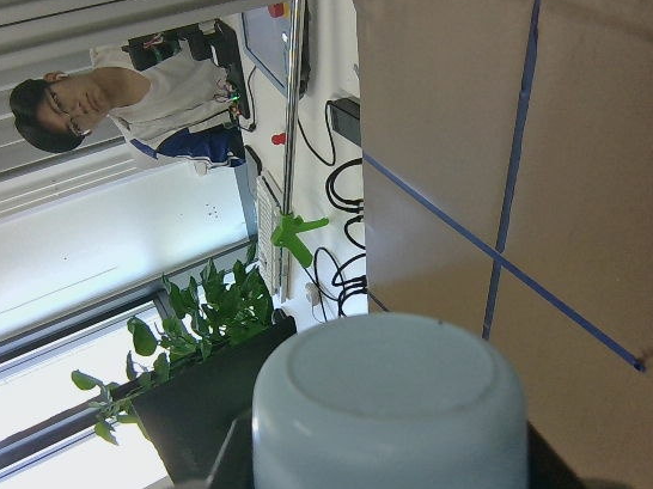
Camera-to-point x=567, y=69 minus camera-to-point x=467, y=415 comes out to 0.282 meters.
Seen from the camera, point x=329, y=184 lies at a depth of 0.809 meters.
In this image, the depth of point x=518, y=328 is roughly 0.546 meters.
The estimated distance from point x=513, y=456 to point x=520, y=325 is 0.463 meters.
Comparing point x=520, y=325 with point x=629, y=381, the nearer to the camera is point x=629, y=381.
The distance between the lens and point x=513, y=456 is 0.106 meters.
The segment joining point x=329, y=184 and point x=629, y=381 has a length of 0.480 meters.
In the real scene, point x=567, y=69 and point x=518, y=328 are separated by 0.263 meters, point to point.
